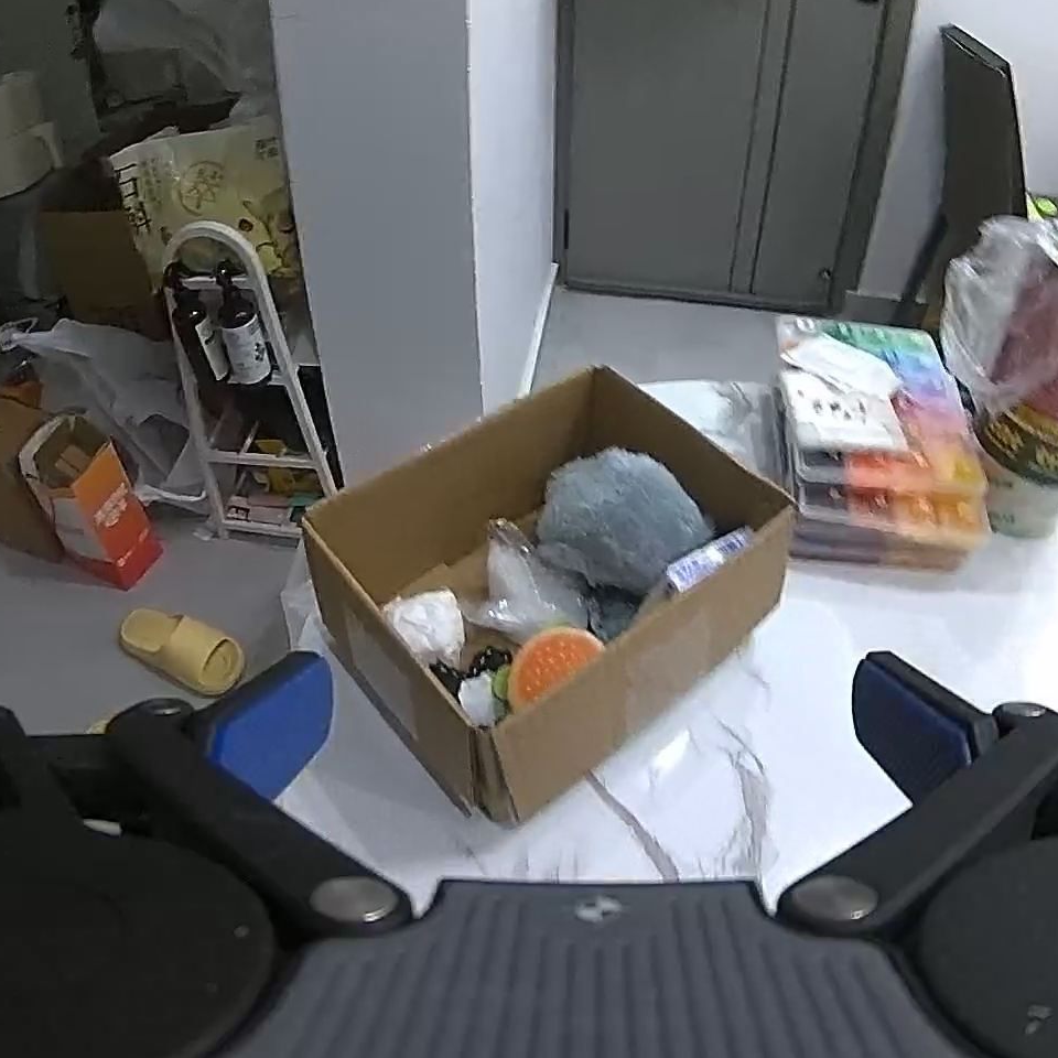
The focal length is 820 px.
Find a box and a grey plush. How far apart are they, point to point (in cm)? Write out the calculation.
Box: pixel (605, 722), depth ≈ 37.0 cm
Grey plush: pixel (622, 518), depth ≈ 42.0 cm
Offset across the image ≈ 9.3 cm
Depth offset = 42.0 − 37.0 = 5.0 cm
Straight-line distance = √(offset across the image² + depth offset²) = √(9.3² + 5.0²) = 10.6 cm
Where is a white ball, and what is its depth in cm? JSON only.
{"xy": [425, 619], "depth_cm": 42.1}
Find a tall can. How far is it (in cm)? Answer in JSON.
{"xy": [1057, 380], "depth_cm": 45.8}
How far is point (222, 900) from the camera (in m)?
0.055
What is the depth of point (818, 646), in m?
0.469
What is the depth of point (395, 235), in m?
1.031
